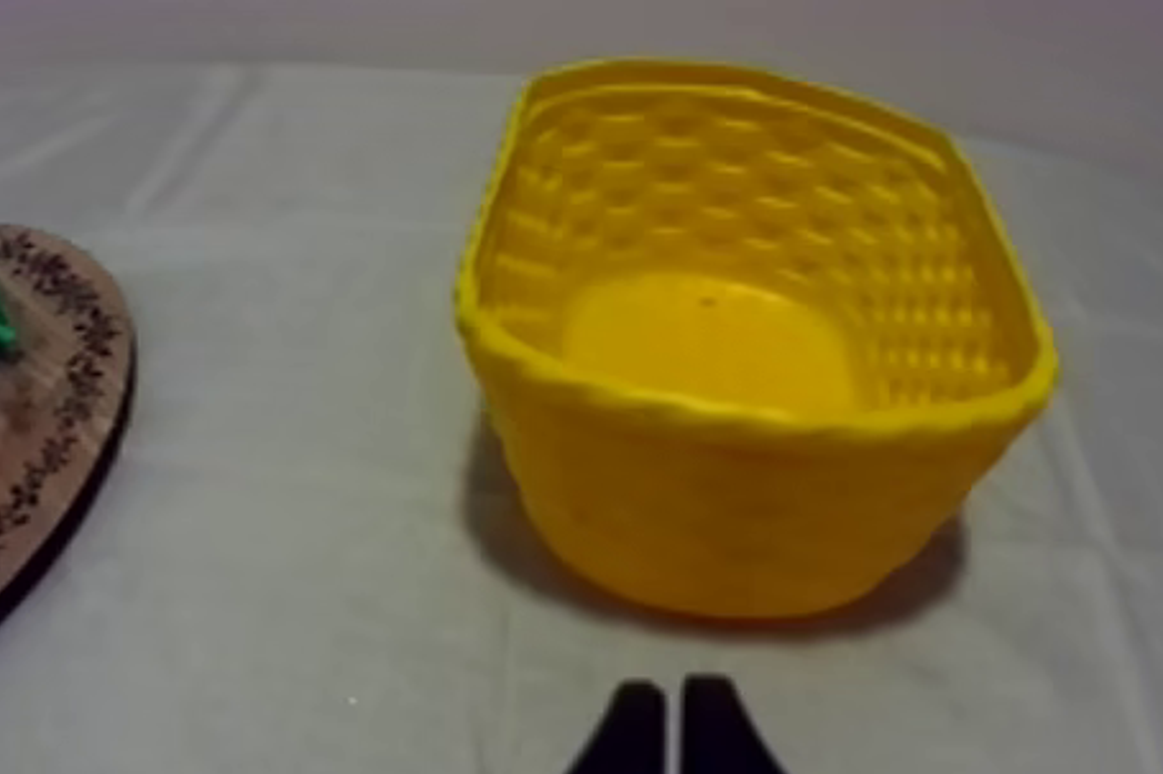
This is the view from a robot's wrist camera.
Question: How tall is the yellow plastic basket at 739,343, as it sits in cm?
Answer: 10.2 centimeters

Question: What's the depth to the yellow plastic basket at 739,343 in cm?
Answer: 42.0 centimeters

